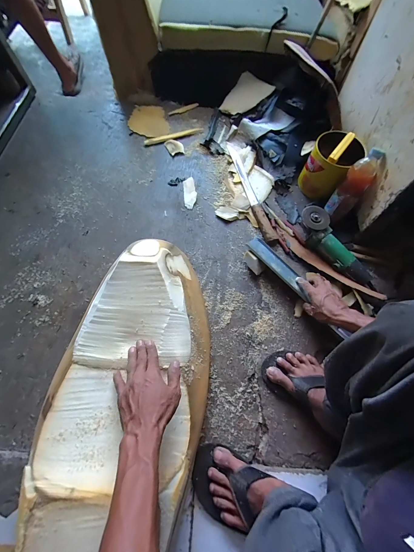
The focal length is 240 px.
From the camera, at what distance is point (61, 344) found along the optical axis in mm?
630

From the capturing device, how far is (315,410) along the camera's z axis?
0.544 metres

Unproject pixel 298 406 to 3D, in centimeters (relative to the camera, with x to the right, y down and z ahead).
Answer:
(21.8, 30.7, 58.7)

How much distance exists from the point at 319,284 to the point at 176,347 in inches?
15.36

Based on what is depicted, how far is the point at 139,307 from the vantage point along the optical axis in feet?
1.703

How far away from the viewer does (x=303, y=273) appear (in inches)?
27.79

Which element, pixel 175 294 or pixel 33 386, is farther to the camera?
pixel 33 386

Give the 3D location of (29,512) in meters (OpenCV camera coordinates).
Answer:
(-0.277, 0.370, 0.405)

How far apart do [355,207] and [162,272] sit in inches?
25.05

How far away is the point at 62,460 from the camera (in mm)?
439

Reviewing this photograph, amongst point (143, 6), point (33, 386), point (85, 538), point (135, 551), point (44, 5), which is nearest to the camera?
point (135, 551)

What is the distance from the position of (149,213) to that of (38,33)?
95.2 centimetres

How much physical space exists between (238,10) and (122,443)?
1414mm

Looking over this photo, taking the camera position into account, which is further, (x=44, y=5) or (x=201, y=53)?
(x=44, y=5)

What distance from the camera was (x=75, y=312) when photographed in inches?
25.98

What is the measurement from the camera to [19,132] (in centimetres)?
88.6

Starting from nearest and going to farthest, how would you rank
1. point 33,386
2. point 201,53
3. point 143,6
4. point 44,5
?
1. point 33,386
2. point 143,6
3. point 201,53
4. point 44,5

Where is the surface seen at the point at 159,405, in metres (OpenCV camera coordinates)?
(-0.076, 0.204, 0.396)

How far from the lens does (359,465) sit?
37.4 cm

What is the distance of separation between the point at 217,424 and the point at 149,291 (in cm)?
34.9

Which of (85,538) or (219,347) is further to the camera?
(219,347)

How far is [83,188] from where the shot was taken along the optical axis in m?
0.807

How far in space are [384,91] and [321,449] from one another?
0.923m
